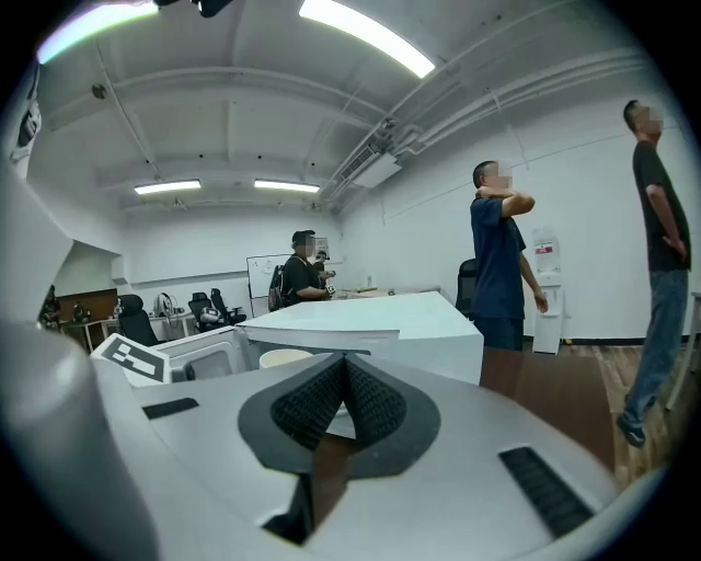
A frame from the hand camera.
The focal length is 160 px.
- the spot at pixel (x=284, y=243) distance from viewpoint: 13.4 feet.
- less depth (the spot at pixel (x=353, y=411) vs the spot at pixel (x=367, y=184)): The spot at pixel (x=353, y=411).
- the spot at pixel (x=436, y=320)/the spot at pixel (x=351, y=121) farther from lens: The spot at pixel (x=351, y=121).
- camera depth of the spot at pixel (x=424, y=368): 0.6 feet.
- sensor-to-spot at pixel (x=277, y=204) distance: 12.8 feet.
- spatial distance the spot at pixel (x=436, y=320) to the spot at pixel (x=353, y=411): 0.6 feet.
